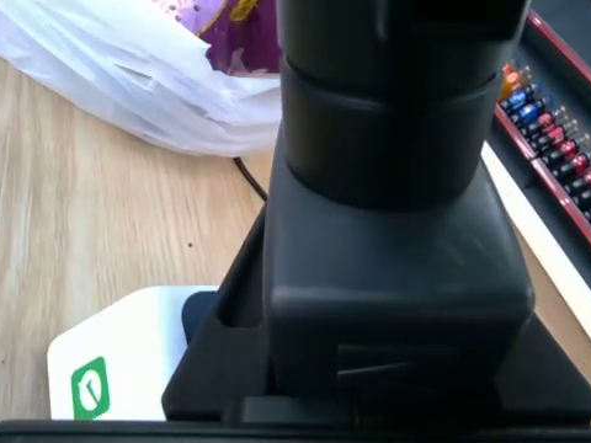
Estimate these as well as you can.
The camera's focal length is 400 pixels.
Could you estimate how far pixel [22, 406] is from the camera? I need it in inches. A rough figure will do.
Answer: 6in.
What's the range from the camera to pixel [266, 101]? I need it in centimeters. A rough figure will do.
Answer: 28cm.
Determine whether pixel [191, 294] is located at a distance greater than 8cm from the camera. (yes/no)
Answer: Yes.
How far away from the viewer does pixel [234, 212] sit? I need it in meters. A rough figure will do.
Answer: 0.31m.
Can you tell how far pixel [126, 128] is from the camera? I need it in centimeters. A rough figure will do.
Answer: 25cm.
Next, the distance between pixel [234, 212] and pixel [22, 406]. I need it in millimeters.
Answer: 186mm.
